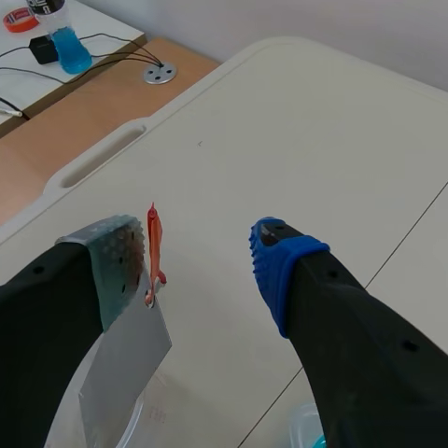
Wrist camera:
In relation to the metal plate at (154, 75), is the blue solution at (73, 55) right or left in the image?
left

Robot gripper fingers open to 2 centimetres: is the blue solution narrow enough to fit between them? Reply YES or NO.
NO

